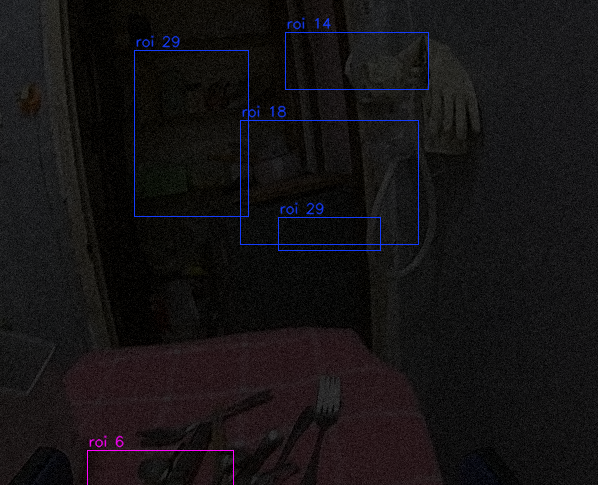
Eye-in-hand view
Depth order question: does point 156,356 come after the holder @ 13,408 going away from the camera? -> Yes.
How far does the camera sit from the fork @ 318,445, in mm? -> 421 millimetres.
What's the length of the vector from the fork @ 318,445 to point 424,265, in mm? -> 779 millimetres.
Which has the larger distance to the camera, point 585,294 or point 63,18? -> Point 63,18.
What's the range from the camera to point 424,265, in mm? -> 1127 millimetres.
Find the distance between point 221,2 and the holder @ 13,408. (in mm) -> 2353 millimetres.
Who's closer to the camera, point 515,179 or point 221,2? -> Point 515,179.
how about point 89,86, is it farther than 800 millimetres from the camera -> Yes.
